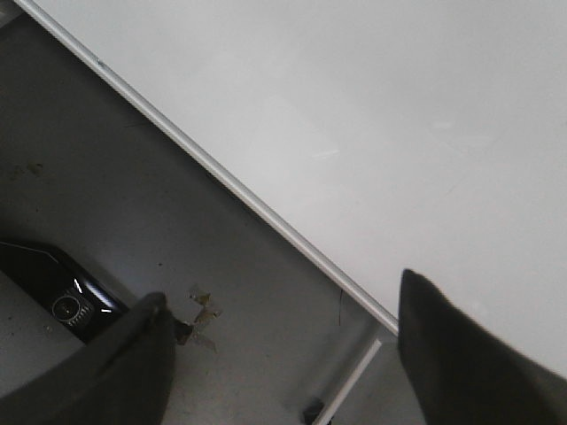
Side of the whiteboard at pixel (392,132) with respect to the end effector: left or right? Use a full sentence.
With the gripper as reference, the whiteboard at pixel (392,132) sits to the right.

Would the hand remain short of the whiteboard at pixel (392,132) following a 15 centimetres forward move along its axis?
yep

